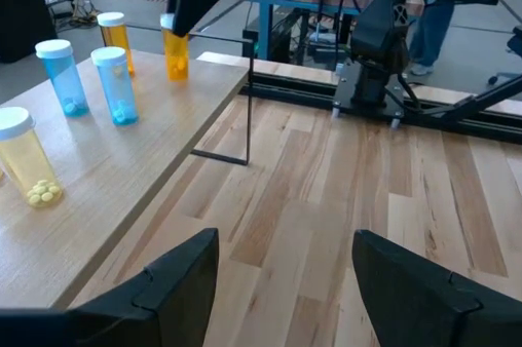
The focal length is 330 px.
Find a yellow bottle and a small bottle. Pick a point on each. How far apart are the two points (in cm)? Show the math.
Yellow bottle: at (110, 20), depth ~ 33.5 cm
Small bottle: at (5, 126), depth ~ 18.4 cm
Difference in the image plane ~ 13.7 cm
Depth difference = 33.5 - 18.4 = 15.1 cm
Total distance = sqrt(difference in the image plane**2 + depth difference**2) = sqrt(13.7**2 + 15.1**2) = 20.4 cm
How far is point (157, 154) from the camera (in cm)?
26.7
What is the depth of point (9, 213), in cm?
21.4
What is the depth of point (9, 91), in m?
2.281
